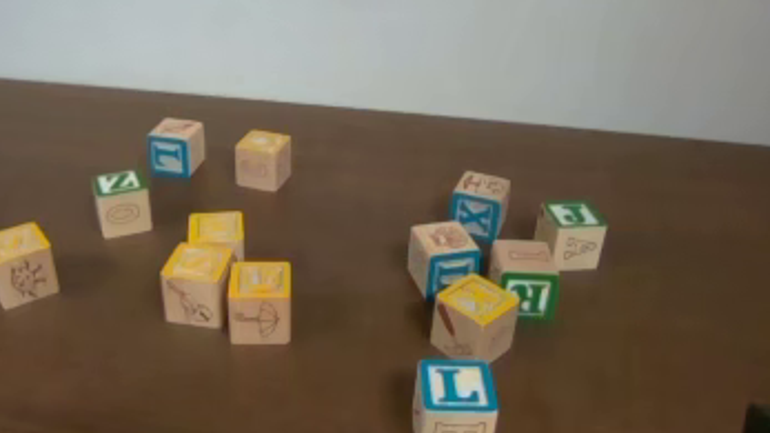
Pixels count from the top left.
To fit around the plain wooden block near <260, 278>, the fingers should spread 0.03 metres.
